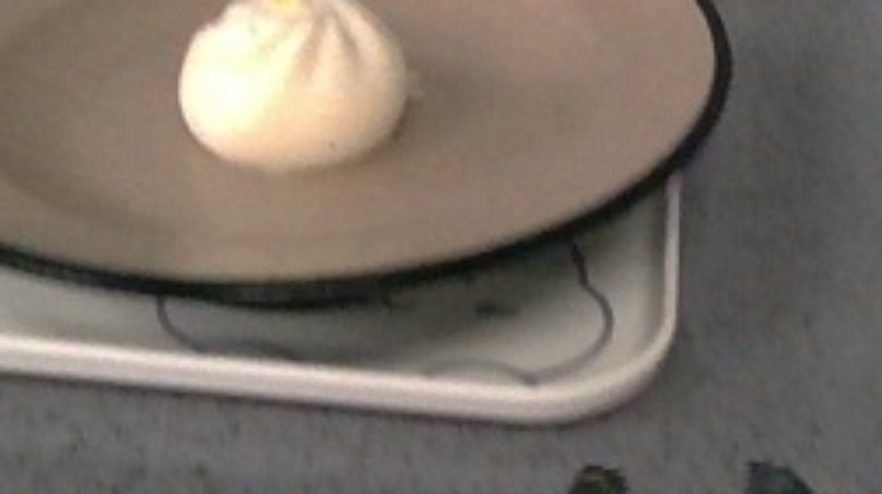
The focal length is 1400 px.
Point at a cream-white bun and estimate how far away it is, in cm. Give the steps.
Location: (299, 78)
Edges: (180, 77), (407, 77)
Span in pixels = 407 - 180 = 227 px
Physical span ≈ 5.9 cm
Depth = focal length · physical span / span in pixels = 1400 · 5.9 / 227 = 36.4 cm
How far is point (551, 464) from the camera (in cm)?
30.9
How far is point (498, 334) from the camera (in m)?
0.340
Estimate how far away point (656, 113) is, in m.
0.359
